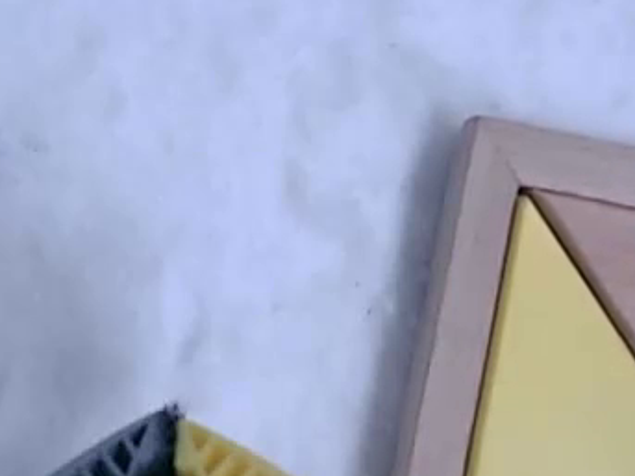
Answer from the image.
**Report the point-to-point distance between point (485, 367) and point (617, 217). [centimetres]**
3.0 centimeters.

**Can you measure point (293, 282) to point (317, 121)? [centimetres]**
2.5 centimeters.

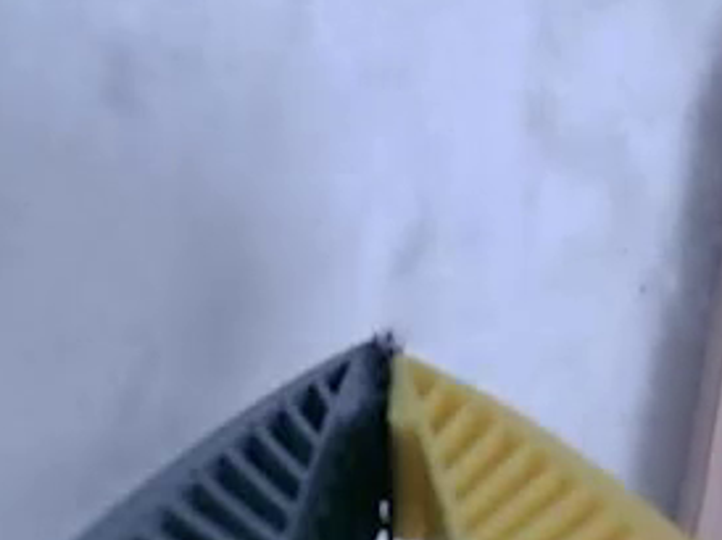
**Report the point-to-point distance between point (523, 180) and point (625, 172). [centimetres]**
1.2 centimeters.

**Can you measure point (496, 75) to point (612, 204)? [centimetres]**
2.0 centimeters.

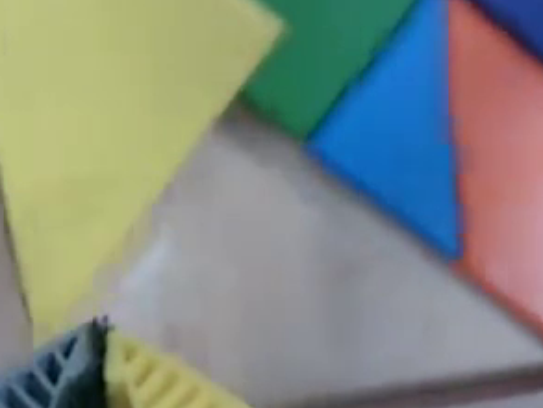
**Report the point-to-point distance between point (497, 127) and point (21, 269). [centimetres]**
7.8 centimeters.

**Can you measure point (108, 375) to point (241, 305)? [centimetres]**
3.4 centimeters.

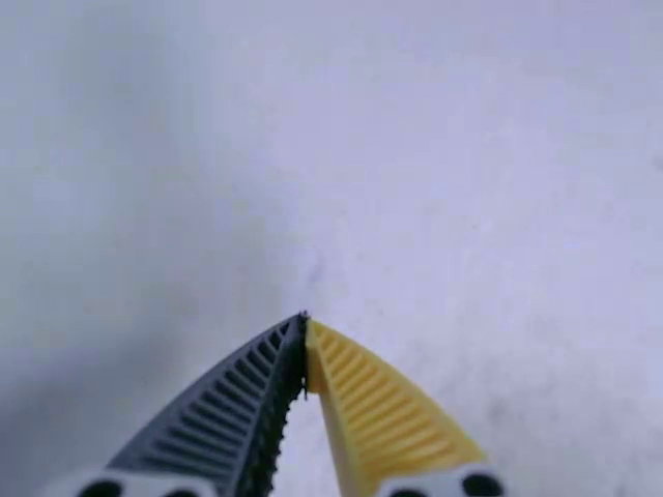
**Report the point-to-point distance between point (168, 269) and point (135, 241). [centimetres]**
1.5 centimeters.

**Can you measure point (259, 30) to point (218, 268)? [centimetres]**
9.5 centimeters.

